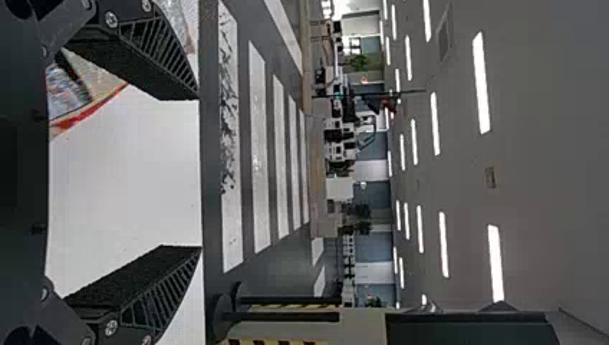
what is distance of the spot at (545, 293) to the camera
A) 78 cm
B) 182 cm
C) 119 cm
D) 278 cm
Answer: D
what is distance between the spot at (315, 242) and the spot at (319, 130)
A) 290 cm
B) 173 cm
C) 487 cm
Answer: A
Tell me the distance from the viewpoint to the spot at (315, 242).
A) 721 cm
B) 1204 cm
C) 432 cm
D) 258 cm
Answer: A
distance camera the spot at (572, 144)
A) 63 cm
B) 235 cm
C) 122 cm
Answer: B
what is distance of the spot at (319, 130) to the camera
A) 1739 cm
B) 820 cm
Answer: B
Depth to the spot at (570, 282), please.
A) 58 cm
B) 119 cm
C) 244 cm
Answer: C
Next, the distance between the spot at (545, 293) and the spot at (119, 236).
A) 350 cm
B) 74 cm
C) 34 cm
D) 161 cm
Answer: A
